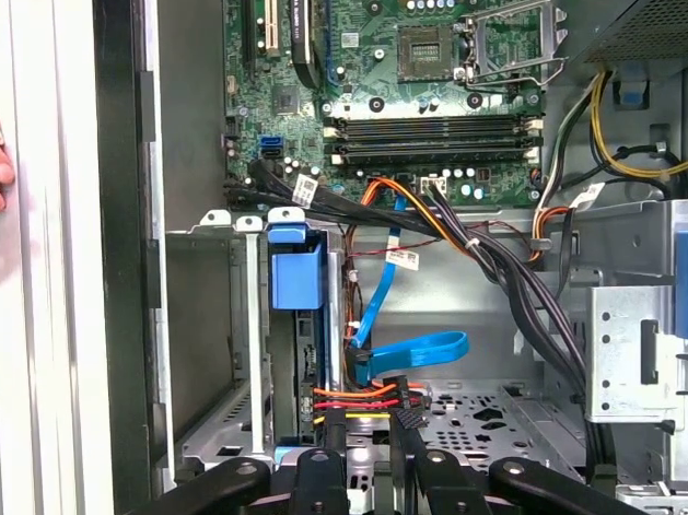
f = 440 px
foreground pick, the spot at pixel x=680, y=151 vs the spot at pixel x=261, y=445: the spot at pixel x=261, y=445
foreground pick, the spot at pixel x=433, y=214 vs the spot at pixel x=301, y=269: the spot at pixel x=301, y=269
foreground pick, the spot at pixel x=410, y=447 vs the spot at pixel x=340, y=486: the spot at pixel x=340, y=486
